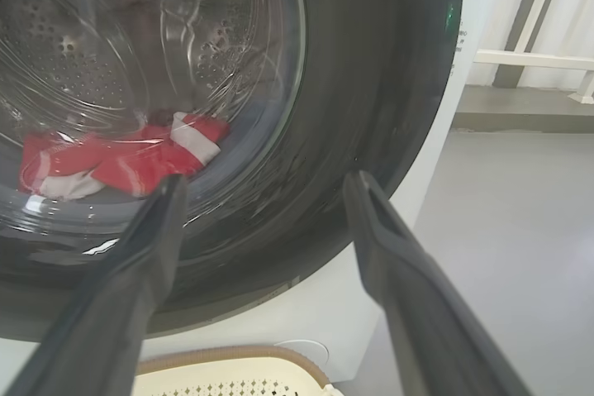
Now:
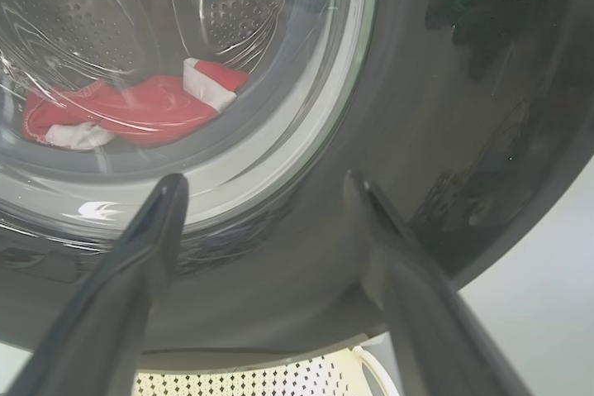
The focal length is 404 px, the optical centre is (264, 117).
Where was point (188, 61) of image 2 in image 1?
[177, 115]
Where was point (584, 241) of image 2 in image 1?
[550, 278]
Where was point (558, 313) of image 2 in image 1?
[523, 349]
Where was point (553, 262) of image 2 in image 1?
[520, 298]
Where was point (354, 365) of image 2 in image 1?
out of view
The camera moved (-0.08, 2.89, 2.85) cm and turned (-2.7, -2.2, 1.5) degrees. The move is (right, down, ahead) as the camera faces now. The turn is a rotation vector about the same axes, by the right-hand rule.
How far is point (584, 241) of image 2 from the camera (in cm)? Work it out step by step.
Same point in image 1: (550, 278)
Lens distortion: too large to triangulate
Depth: about 70.2 cm
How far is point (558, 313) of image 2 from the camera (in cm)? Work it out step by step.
Same point in image 1: (523, 349)
Lens distortion: too large to triangulate
Depth: about 57.5 cm
